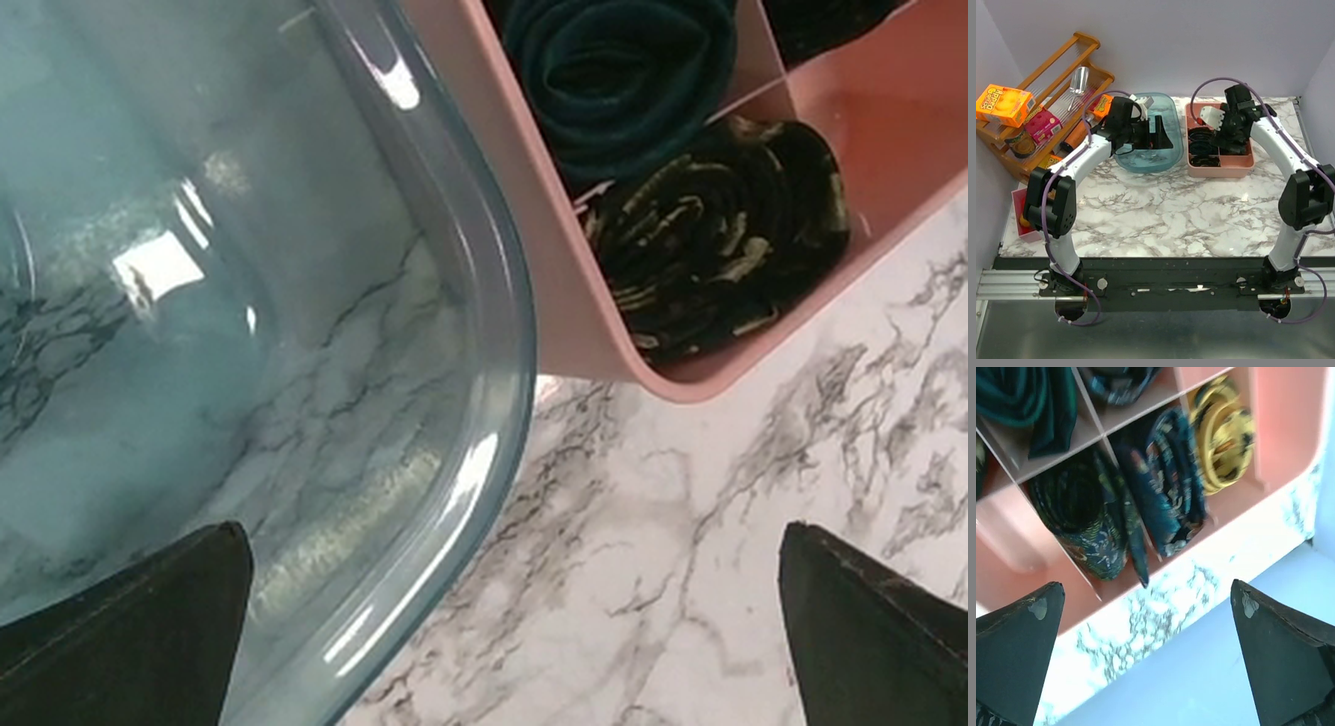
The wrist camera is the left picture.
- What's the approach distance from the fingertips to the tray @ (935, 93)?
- 27.1 centimeters
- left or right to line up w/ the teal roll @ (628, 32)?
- right
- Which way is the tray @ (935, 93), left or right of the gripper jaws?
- right
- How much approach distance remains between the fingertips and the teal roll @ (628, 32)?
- 17.4 centimeters
